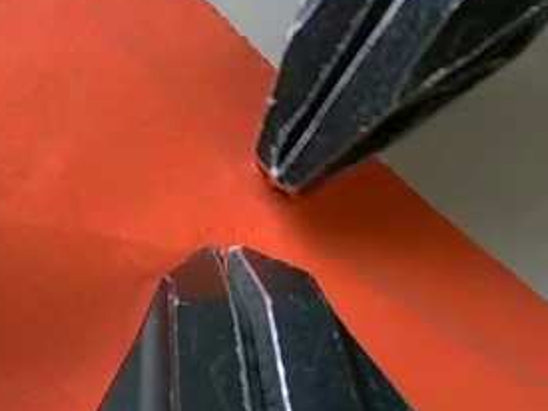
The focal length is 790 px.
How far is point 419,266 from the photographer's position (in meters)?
0.114

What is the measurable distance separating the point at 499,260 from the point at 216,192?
0.138 feet

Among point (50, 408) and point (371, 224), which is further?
point (371, 224)

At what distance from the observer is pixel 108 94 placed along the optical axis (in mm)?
108

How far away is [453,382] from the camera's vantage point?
10.5 centimetres

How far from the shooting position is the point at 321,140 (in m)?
0.104

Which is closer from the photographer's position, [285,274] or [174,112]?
[285,274]

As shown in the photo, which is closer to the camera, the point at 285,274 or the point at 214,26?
the point at 285,274

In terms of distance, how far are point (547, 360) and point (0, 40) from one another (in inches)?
3.40

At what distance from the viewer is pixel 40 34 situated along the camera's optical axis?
0.108 m

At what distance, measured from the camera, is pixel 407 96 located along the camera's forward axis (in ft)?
0.322

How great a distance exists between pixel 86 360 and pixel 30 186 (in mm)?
24

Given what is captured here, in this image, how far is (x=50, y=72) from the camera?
0.347 ft

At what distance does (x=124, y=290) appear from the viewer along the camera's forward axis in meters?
0.094

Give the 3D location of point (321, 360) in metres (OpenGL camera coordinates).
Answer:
(0.004, -0.013, -0.069)

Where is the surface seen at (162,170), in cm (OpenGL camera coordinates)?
(-1.5, 0.5, -10.6)

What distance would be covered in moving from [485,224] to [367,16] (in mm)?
37

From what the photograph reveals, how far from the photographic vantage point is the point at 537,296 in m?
0.116

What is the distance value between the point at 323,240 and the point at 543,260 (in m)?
0.033

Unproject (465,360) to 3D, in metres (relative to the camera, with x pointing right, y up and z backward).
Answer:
(0.025, -0.020, -0.108)
